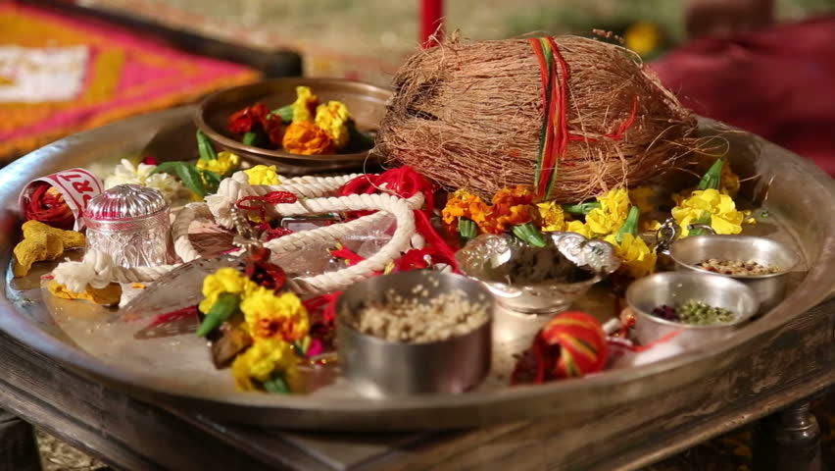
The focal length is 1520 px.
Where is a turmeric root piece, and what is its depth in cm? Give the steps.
Location: (88, 293)
Edge pixels: (47, 288), (121, 295)
Apparent span = √((121 − 47)² + (295 − 288)²) = 74 px
Physical span ≈ 3.8 cm
Distance = focal length × physical span / apparent span = 1520 × 3.8 / 74 = 78.1 cm
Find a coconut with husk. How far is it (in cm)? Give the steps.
Location: (510, 115)
Edge pixels: (389, 112), (695, 124)
Apparent span = √((695 − 389)² + (124 − 112)²) = 306 px
Physical span ≈ 17.0 cm
Distance = focal length × physical span / apparent span = 1520 × 17.0 / 306 = 84.4 cm
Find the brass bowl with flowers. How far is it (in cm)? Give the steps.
Location: (281, 97)
Edge pixels: (193, 119), (379, 121)
Apparent span = √((379 − 193)² + (121 − 119)²) = 186 px
Physical span ≈ 12.0 cm
Distance = focal length × physical span / apparent span = 1520 × 12.0 / 186 = 98.1 cm
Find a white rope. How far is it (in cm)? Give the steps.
Location: (294, 241)
Edge pixels: (56, 268), (412, 221)
Apparent span = √((412 − 56)² + (268 − 221)²) = 359 px
Physical span ≈ 18.8 cm
Distance = focal length × physical span / apparent span = 1520 × 18.8 / 359 = 79.6 cm
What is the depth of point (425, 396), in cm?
66.4
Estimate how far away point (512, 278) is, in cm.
75.8
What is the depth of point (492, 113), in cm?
83.9
